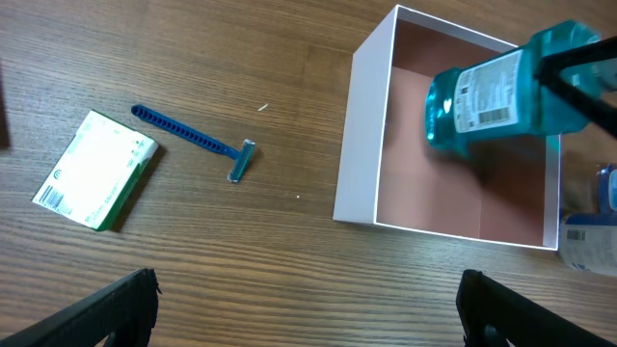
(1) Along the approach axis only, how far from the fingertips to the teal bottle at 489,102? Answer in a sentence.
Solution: The teal bottle at 489,102 is 0.175 metres ahead.
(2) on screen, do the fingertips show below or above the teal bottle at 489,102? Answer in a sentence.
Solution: The fingertips appear below the teal bottle at 489,102 in the picture.
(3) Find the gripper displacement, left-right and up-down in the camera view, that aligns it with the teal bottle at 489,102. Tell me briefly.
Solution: Just 0.143 metres to the right and 0.015 metres up.
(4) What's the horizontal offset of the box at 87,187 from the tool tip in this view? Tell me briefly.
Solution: 0.178 metres to the left, roughly.
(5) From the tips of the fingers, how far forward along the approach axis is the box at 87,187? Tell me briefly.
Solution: Looks like 0.149 metres.
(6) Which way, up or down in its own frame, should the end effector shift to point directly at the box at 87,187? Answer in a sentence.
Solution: In the gripper frame, pointing straight at the box at 87,187 requires the gripper to move down.
